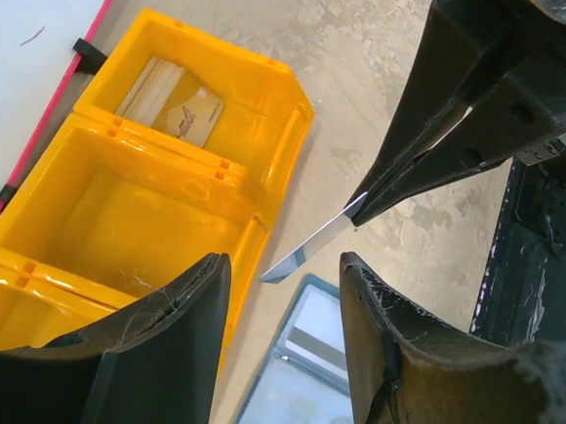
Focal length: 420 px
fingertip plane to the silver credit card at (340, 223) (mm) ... 51
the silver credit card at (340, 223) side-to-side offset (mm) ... right 26
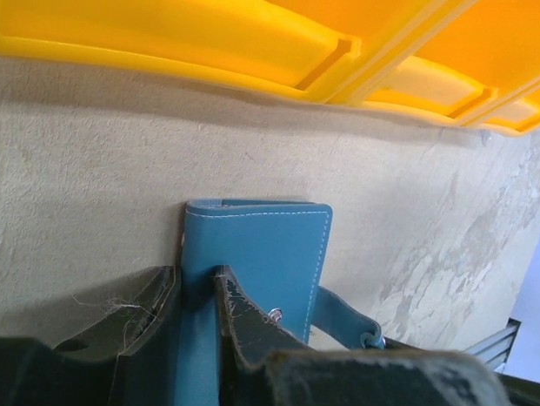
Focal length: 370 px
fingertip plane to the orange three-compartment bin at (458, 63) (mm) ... 84
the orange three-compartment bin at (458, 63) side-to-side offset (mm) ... right 119
